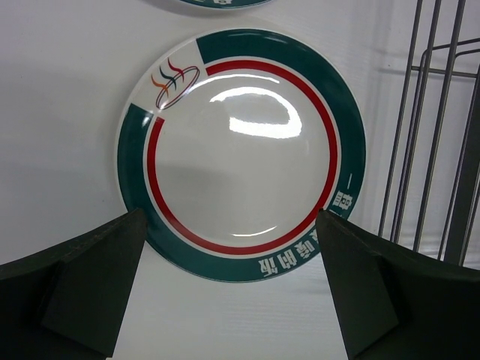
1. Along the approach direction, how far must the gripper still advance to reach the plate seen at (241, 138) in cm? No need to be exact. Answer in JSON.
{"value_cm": 10}
